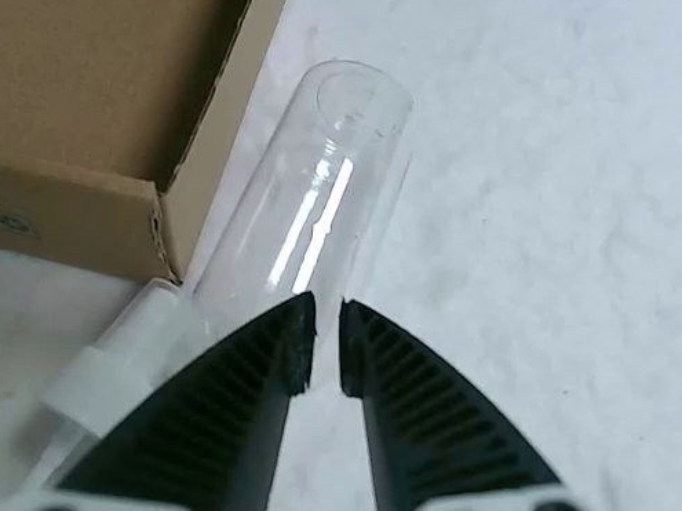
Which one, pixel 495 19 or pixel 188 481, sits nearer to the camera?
pixel 188 481

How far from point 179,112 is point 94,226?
68 mm

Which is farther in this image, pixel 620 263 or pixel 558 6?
pixel 558 6

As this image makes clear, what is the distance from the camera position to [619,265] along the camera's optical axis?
20.3 cm

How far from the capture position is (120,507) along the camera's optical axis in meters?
0.077

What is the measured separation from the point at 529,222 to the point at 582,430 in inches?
2.68

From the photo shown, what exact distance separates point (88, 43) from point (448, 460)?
0.193 metres

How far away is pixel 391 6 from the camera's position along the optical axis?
24.3cm

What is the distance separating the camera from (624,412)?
18.1 centimetres

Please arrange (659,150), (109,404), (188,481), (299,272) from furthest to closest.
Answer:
(659,150), (299,272), (109,404), (188,481)

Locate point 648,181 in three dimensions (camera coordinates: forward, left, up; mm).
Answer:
(219, -110, 27)

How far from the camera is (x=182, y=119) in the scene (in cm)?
20.8

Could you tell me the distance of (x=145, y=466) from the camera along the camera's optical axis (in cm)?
8.7

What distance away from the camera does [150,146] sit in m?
0.201

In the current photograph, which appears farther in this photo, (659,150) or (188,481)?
(659,150)

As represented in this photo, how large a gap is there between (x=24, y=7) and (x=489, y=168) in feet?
0.564

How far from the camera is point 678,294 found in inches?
7.89

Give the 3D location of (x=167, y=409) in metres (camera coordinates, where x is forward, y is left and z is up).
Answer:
(0.099, 0.027, -0.024)

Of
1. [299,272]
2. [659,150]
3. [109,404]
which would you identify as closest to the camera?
[109,404]

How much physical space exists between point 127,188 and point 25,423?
0.235ft

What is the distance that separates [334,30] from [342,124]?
0.046 metres

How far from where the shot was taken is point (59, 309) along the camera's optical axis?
0.177 meters

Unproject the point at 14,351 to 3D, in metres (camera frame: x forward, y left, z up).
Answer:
(0.171, 0.087, -0.026)
